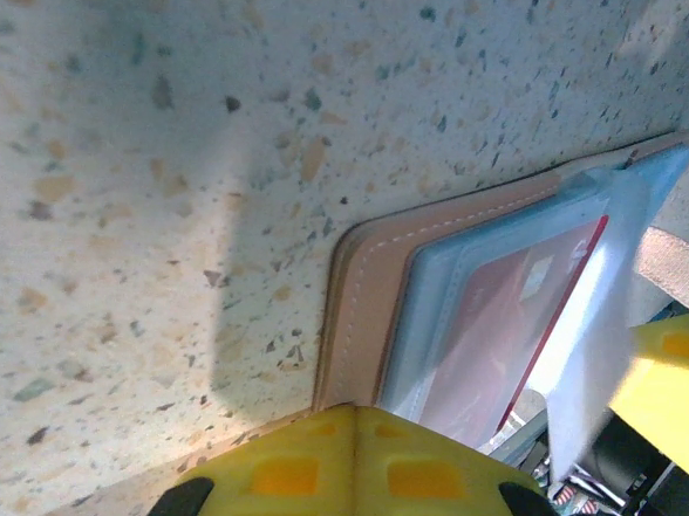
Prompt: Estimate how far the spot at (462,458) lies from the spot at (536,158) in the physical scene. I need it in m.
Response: 0.063 m.

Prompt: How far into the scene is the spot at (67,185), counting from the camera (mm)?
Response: 40 mm.

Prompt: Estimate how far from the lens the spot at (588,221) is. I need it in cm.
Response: 12.1 cm.

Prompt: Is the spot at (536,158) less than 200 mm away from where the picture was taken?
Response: Yes.

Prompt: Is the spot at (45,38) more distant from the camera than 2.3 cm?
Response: Yes.

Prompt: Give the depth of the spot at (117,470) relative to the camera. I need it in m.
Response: 0.062 m.

